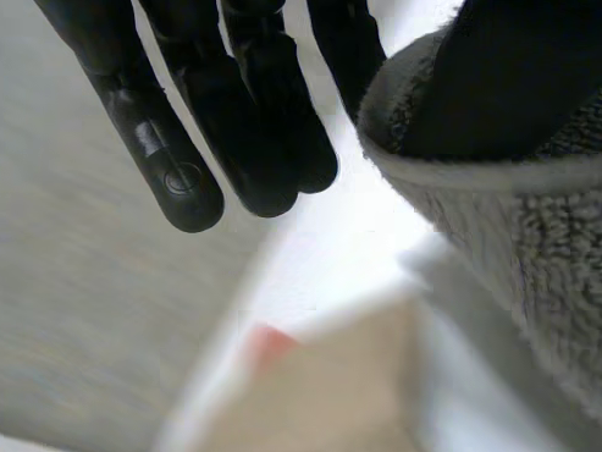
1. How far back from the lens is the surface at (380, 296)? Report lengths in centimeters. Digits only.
39.8
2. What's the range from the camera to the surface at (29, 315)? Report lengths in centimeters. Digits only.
59.2
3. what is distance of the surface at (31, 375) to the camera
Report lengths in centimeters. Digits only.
60.2
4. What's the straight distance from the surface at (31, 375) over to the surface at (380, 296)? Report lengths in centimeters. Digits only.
46.5
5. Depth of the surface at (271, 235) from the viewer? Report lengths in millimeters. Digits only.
676
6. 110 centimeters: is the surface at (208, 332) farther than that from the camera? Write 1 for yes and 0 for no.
0
